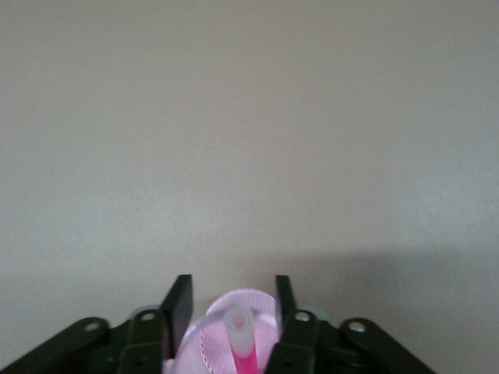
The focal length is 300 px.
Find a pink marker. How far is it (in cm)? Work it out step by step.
Position in the image: (243, 347)
Opposite edges: (229, 342), (253, 340)
Apparent size = sqrt((253 - 229)**2 + (342 - 340)**2) = 24 px
Actual size ~ 1.2 cm
Distance = focal length * actual size / apparent size = 300 * 1.2 / 24 = 15.0 cm
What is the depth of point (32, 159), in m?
0.300
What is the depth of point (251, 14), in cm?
32.1
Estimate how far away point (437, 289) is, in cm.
26.1
